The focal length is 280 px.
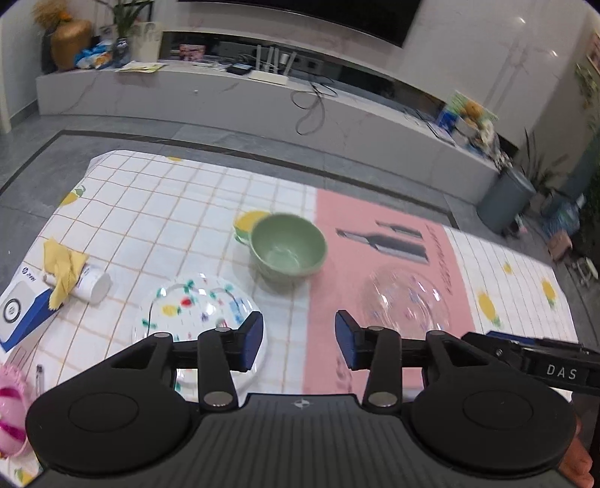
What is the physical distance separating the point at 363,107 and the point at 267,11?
0.75 meters

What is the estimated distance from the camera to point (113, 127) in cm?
117.6

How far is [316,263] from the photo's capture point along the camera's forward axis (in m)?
0.34

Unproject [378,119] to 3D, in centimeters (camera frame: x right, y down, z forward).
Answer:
(39.5, -66.9, 128.1)

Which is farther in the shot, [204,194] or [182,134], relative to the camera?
[182,134]

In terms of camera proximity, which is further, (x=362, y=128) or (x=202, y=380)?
(x=362, y=128)

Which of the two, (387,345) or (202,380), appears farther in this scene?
(387,345)

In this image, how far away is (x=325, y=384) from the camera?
28.2cm

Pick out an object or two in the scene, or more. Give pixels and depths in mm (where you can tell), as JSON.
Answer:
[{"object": "painted plate", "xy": [195, 306], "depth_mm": 296}, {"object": "pink runner", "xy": [378, 240], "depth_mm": 458}, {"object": "clear glass plate", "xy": [407, 302]}, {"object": "green bowl", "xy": [288, 249], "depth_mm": 374}]

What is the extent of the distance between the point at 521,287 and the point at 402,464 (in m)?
0.69

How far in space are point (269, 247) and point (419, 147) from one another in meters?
1.34

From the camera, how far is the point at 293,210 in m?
0.45

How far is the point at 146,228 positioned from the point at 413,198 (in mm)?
1366

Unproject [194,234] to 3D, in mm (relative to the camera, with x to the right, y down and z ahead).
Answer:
(-147, -23, 367)

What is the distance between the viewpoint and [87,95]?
3.614ft

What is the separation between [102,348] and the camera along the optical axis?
0.23 m

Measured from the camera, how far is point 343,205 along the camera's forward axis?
494 mm

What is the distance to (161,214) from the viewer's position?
373 mm
